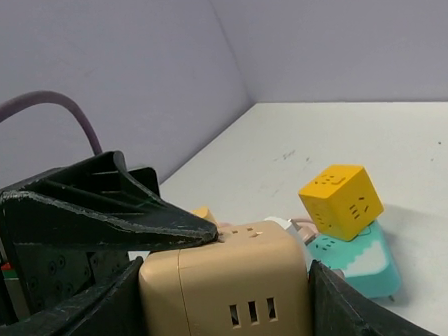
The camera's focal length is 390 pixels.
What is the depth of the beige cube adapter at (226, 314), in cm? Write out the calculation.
Real size: about 5.4 cm
Edges: (149, 330), (308, 299)
Size in pixels = sqrt((308 - 149)^2 + (330 - 299)^2) = 162 px
Depth = focal length * real size / size in pixels = 390 * 5.4 / 162 = 13.0 cm
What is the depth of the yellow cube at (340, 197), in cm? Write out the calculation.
Real size: about 8.1 cm
Edges: (324, 170), (360, 231)
Size in pixels = sqrt((360 - 324)^2 + (231 - 170)^2) = 71 px
Depth = focal length * real size / size in pixels = 390 * 8.1 / 71 = 44.5 cm
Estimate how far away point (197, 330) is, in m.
0.128
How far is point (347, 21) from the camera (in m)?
0.639
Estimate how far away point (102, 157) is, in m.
0.220
